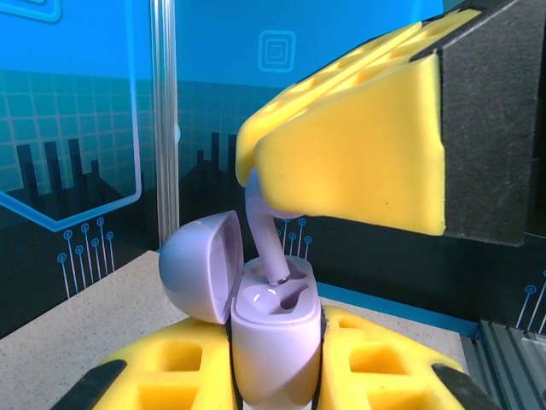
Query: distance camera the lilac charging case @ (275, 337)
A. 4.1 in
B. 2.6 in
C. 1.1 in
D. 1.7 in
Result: B
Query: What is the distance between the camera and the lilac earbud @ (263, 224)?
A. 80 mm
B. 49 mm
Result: A
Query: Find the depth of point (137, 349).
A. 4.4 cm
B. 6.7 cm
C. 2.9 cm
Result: B
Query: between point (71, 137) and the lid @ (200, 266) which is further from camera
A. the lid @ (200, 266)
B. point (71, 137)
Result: B
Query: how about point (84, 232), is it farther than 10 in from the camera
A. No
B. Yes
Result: B
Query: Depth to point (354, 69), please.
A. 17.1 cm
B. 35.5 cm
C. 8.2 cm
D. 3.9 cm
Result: C
